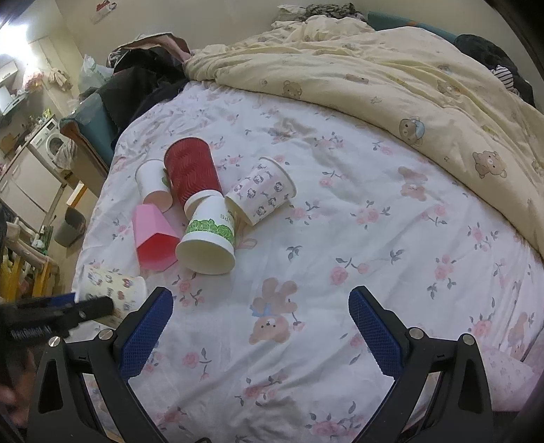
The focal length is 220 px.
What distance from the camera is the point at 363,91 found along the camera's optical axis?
0.334m

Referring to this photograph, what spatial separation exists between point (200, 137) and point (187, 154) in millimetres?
180

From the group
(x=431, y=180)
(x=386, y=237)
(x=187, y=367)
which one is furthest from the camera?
(x=431, y=180)

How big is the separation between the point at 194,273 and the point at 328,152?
0.279 meters

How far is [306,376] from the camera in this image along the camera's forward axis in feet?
0.547

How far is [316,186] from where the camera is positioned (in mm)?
313

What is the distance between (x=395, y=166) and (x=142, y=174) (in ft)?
1.378

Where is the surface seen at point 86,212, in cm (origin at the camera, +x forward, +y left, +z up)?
(121.7, 144.2, 8.5)

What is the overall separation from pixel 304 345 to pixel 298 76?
51.0 centimetres

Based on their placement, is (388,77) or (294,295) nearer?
(294,295)

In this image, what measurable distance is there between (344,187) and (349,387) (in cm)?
25.5

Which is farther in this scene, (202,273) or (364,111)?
(364,111)

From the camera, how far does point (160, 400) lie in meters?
0.157

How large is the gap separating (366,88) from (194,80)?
798 millimetres

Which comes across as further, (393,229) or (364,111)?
(364,111)

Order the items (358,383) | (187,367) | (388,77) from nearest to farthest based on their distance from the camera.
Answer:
1. (358,383)
2. (187,367)
3. (388,77)

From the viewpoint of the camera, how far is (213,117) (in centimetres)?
49.6

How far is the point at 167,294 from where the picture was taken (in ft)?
0.333

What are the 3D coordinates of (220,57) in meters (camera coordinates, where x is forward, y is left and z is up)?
(0.614, 0.181, 0.610)

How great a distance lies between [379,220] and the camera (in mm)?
255

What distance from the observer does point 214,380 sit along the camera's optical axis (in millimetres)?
173

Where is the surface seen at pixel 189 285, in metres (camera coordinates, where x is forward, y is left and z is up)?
(0.259, 0.108, -0.084)

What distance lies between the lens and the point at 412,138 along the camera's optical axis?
0.951ft
